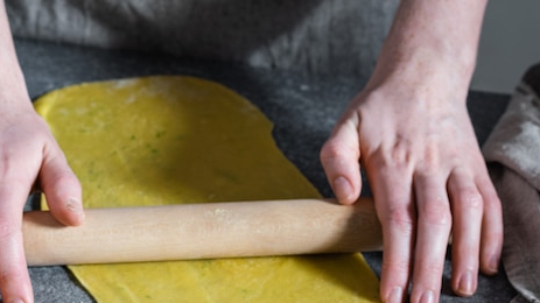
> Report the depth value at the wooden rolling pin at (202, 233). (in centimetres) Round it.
106 centimetres
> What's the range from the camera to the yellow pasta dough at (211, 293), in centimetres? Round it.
105 centimetres
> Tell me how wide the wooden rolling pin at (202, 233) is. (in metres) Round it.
0.04 metres
